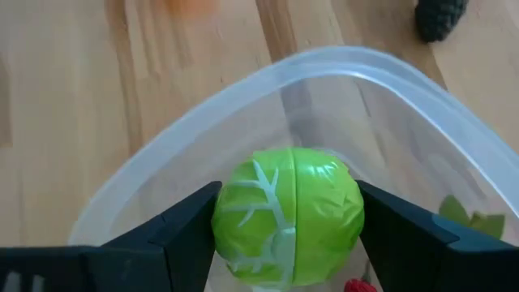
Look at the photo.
Relative to the jaws, the side-to-side position of the green toy cabbage ball at 289,215 is 0.4 centimetres left.
